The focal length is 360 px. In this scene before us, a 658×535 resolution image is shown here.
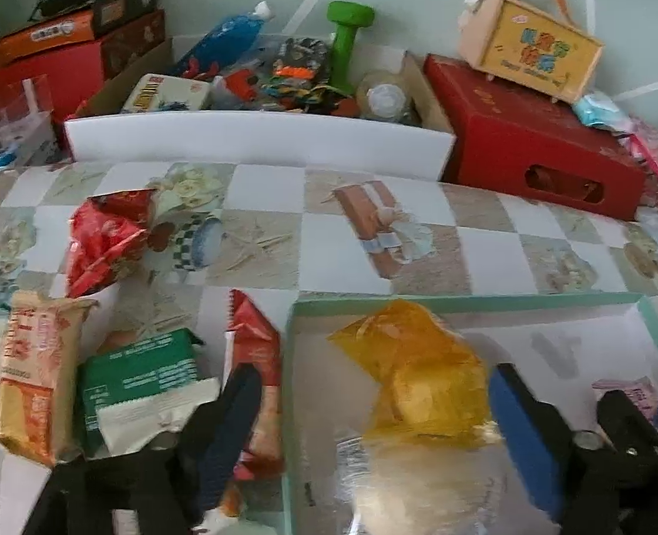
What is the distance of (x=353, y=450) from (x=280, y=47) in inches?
20.85

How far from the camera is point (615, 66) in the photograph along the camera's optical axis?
466 millimetres

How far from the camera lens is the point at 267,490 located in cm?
15.3

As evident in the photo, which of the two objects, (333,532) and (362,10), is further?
(362,10)

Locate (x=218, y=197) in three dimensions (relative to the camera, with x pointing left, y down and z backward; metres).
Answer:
(0.088, -0.055, -0.273)

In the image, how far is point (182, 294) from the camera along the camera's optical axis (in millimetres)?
221

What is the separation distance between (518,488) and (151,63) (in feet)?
2.169

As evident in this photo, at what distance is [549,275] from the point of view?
264 mm

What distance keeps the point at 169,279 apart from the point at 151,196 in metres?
0.060

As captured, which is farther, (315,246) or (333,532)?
(315,246)

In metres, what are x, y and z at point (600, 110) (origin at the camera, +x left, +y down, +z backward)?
(-0.428, -0.262, -0.421)

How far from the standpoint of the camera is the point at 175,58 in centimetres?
52.1

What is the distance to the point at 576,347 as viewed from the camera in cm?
21.8

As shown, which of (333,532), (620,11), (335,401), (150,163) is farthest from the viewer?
(620,11)

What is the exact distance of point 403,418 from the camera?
0.129 meters

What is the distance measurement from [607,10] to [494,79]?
0.313 metres

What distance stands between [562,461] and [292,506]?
0.112m

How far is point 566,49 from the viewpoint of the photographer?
1.291 ft

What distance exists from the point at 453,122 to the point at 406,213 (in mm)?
199

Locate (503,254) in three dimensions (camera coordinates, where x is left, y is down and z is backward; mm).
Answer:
(-142, -11, -272)

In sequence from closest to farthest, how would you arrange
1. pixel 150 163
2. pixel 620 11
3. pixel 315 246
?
pixel 315 246 → pixel 150 163 → pixel 620 11

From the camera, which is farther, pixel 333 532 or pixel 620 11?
pixel 620 11

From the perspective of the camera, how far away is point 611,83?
0.497 metres
